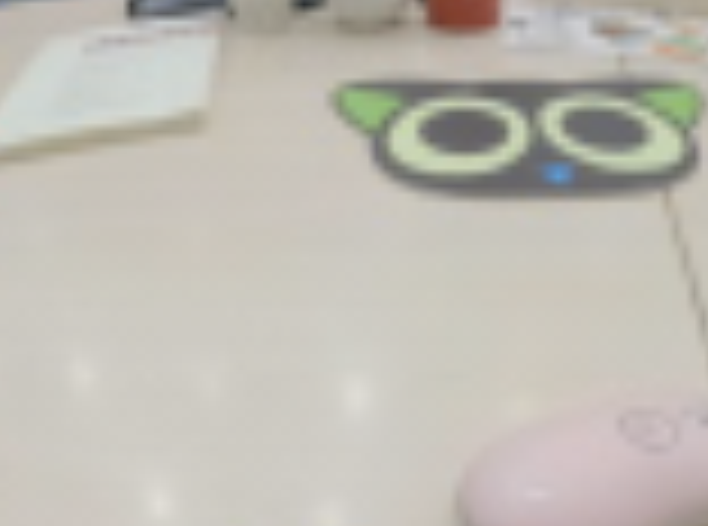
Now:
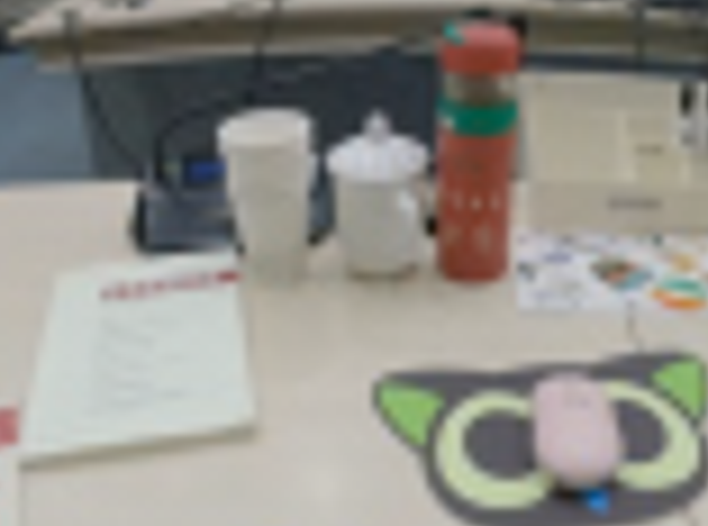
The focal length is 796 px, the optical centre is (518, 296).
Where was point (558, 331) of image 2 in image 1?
[542, 61]
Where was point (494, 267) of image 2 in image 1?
[484, 16]
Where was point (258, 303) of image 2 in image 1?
[237, 44]
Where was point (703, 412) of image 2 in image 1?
[692, 122]
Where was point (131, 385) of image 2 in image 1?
[91, 98]
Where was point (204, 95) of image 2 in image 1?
out of view
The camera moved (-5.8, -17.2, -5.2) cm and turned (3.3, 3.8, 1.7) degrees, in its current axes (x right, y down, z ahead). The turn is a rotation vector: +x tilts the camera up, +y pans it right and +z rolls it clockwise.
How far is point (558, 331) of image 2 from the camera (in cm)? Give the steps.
In image 1: (542, 61)
Lens distortion: too large to triangulate
Depth by eye ≈ 65.2 cm
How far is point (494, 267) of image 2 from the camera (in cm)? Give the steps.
In image 1: (484, 16)
Lens distortion: too large to triangulate
Depth by eye ≈ 70.4 cm
